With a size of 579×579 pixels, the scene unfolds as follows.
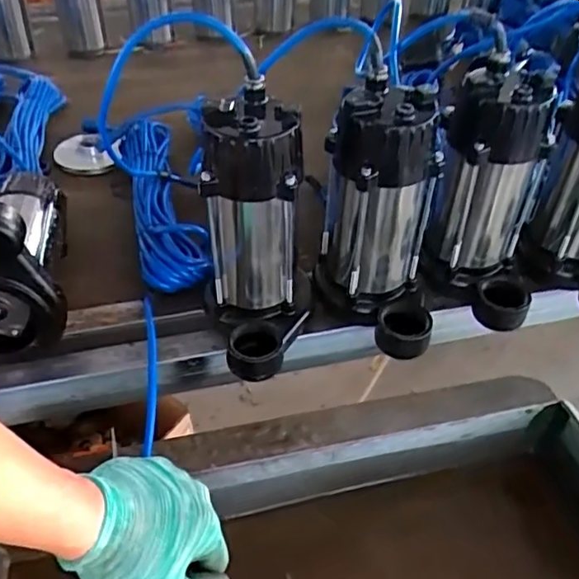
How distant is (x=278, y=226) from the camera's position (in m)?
0.57

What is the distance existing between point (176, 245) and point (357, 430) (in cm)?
30.2

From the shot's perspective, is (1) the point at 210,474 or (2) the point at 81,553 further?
(1) the point at 210,474

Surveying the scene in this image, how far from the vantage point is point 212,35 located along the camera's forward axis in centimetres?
135.2

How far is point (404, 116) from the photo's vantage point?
0.53m

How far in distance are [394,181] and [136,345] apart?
314 millimetres

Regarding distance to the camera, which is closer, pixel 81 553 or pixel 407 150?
pixel 81 553

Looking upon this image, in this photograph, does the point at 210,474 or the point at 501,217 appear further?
the point at 501,217

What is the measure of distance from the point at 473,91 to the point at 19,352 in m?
0.52

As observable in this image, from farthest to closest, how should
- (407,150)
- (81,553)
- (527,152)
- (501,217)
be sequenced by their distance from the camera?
(501,217) > (527,152) > (407,150) > (81,553)

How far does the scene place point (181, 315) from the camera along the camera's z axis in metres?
0.67

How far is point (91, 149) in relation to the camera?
899mm

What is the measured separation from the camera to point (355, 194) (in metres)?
0.58

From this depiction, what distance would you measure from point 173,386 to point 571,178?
0.49 m

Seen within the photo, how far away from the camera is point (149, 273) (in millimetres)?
690

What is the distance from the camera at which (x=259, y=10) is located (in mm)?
1331

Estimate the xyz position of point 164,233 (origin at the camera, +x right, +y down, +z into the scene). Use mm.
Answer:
(-145, -65, 691)

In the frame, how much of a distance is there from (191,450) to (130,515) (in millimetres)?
137

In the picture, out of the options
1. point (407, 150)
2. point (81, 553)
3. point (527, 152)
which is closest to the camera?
point (81, 553)

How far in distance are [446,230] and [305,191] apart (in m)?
0.26

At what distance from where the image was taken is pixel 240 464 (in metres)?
0.55

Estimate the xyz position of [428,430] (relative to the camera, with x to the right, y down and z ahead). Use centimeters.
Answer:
(13.5, 13.7, 58.6)

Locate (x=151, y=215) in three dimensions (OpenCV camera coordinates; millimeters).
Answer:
(-171, -92, 739)
